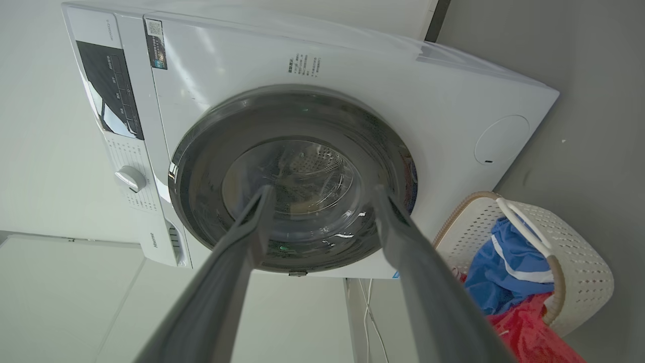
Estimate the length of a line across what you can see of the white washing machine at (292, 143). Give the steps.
Physical span ≈ 81.3 cm
Opposite edges: (99, 129), (513, 159)
Apparent span = √((513 - 99)² + (159 - 129)²) = 415 px
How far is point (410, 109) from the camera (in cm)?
43.3
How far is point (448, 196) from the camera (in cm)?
56.8
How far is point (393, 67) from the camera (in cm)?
38.8
